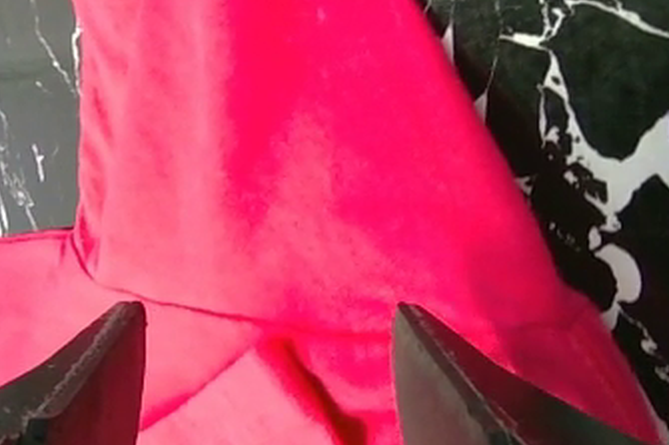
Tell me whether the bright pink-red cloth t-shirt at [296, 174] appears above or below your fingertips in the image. above
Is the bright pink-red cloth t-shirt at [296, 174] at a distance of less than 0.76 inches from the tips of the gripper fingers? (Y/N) N
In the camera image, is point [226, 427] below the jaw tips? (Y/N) Y
